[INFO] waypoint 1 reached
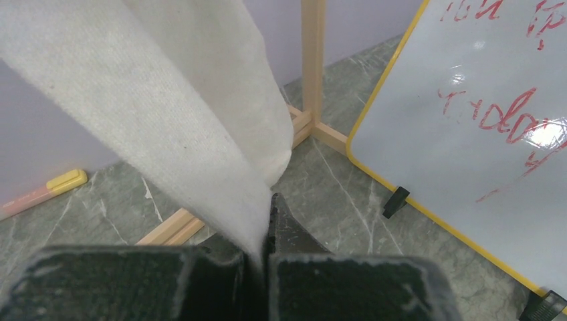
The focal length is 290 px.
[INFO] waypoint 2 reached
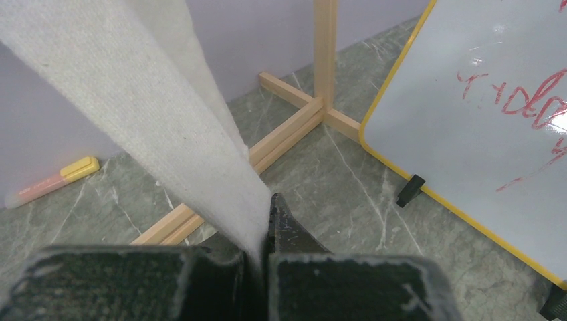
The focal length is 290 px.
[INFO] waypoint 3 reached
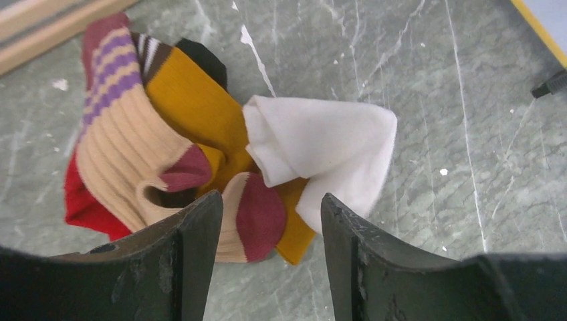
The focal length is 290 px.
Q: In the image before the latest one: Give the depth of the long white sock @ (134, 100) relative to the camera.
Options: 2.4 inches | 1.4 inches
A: 2.4 inches
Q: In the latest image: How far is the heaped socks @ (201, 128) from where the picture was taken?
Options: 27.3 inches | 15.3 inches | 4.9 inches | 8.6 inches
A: 8.6 inches
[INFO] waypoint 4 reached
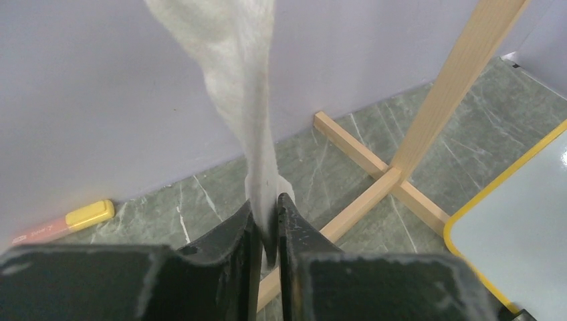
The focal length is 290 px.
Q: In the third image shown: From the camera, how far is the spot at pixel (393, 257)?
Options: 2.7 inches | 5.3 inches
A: 2.7 inches
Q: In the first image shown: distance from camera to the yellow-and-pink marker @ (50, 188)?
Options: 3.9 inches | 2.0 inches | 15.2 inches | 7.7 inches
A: 15.2 inches
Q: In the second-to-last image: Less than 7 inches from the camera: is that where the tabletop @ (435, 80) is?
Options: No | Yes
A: No
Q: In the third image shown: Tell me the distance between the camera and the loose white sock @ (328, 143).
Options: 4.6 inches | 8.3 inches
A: 8.3 inches
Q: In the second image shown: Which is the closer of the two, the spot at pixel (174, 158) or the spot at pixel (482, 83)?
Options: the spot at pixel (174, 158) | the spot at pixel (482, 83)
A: the spot at pixel (174, 158)
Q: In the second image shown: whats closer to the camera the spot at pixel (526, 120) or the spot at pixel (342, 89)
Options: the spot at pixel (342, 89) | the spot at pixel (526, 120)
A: the spot at pixel (526, 120)
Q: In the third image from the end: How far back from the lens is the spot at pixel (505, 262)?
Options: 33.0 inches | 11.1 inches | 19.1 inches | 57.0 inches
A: 11.1 inches
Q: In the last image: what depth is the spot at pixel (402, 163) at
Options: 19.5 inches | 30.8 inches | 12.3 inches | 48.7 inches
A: 12.3 inches
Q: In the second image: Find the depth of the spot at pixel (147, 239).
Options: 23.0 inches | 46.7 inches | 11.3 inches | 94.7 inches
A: 11.3 inches
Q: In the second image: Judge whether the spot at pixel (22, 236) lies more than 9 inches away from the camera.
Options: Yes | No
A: Yes
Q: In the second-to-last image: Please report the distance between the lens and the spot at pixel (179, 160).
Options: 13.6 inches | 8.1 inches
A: 8.1 inches
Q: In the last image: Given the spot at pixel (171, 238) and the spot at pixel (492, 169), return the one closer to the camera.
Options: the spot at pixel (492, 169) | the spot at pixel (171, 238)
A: the spot at pixel (171, 238)
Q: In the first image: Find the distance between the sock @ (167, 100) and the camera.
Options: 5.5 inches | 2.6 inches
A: 2.6 inches
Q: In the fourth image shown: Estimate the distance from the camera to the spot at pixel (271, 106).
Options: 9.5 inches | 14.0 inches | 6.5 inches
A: 14.0 inches
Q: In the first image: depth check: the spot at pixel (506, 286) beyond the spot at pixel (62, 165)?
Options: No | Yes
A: No
